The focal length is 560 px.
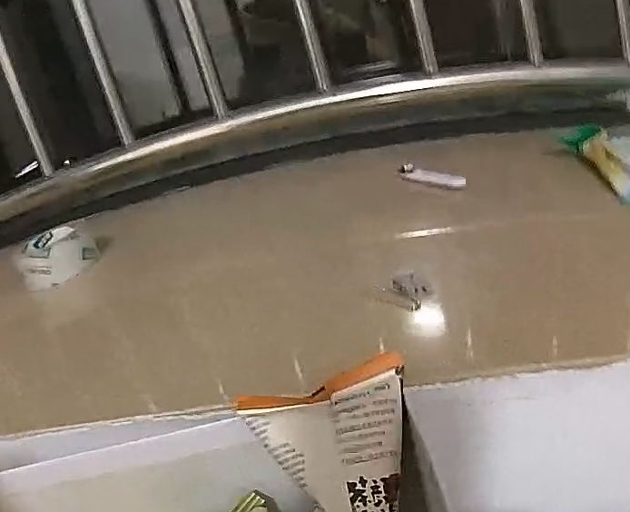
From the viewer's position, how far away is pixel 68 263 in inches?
22.41

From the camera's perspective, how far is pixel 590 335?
0.930 ft

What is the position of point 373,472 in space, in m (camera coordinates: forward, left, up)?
(0.229, -0.027, -0.093)

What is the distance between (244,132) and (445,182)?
0.819ft

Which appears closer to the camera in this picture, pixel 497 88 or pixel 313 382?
pixel 313 382

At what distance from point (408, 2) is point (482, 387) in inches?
19.54

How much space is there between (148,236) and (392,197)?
276 millimetres

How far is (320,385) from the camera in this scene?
289 millimetres

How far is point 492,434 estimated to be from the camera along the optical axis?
0.279 metres

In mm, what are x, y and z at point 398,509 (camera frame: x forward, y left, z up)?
(232, -40, -112)

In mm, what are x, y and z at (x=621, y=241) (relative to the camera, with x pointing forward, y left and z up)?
(384, -231, 27)

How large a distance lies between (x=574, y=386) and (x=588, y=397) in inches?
0.49

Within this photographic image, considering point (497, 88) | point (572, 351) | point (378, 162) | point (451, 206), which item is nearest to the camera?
point (572, 351)

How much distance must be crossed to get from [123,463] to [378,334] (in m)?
0.162

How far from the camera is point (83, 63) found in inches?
26.35

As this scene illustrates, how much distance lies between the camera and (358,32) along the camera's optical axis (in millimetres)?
638

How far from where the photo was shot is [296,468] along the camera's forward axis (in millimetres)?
232

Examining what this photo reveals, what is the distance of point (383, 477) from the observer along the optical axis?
230 millimetres

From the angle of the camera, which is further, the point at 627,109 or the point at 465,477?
the point at 627,109

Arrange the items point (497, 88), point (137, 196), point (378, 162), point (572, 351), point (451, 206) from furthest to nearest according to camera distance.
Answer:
point (137, 196), point (378, 162), point (497, 88), point (451, 206), point (572, 351)

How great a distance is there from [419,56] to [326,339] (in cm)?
43.5

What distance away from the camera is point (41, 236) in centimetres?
60.8
